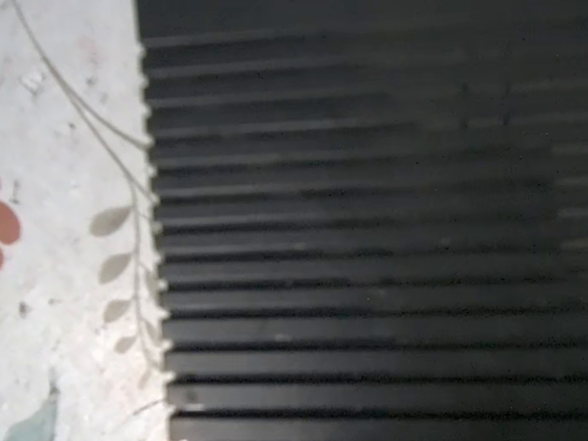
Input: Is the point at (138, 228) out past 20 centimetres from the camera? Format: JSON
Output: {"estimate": false}
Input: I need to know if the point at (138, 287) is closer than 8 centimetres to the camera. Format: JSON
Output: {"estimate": false}
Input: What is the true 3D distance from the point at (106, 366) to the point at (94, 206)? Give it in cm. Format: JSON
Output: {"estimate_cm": 2.4}
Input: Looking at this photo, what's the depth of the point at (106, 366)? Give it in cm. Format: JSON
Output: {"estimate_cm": 10.4}
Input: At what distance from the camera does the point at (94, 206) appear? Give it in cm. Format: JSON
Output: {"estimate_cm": 10.4}
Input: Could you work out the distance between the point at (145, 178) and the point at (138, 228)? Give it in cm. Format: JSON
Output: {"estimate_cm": 0.8}
